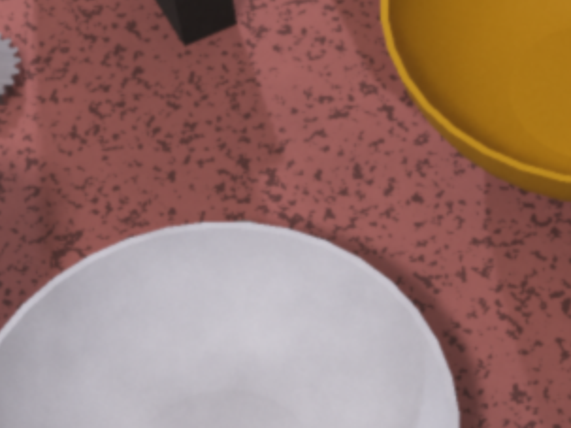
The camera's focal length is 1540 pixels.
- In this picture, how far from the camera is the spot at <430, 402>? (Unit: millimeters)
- Approx. 583 mm.
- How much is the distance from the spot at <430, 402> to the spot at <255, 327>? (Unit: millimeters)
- Approx. 88 mm.
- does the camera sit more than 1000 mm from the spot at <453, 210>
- No.
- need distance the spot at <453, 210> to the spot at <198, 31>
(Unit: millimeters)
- Approx. 154 mm.
